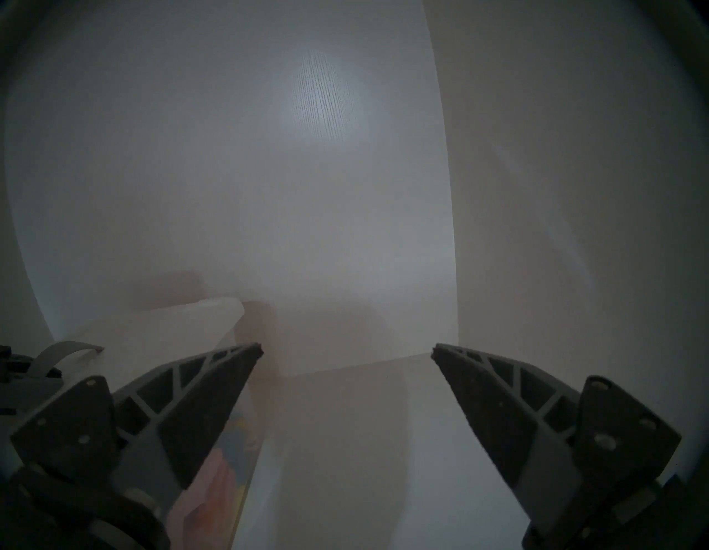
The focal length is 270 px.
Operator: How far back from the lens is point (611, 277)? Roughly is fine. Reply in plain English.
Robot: Roughly 7 inches.
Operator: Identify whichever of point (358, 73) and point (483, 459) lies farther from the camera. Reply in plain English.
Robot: Looks like point (358, 73).
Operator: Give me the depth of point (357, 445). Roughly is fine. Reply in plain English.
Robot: It's about 15 inches away.
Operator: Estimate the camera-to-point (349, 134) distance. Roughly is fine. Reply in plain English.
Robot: About 17 inches from the camera.
